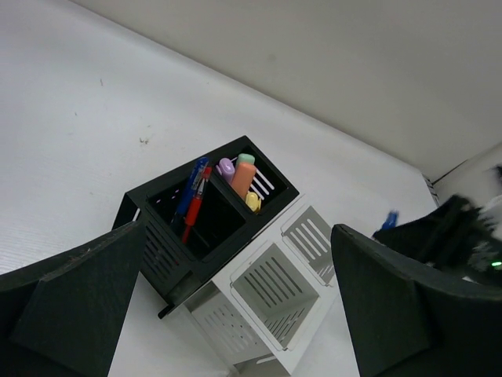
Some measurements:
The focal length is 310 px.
Please indicate whether the gripper jaws are to the right or left of the red pen at (196, 203) in the image.
right

If the black box at (176, 267) had to go to where the blue pen at (192, 182) is, what would the move be in the camera's left/right, up/down and forward/back directions?
right: 1.0 cm, up: 8.1 cm, forward: 2.7 cm

In this photo, which way must the black box at (176, 267) travel vertically to reach the red pen at (196, 203): up or down?
up

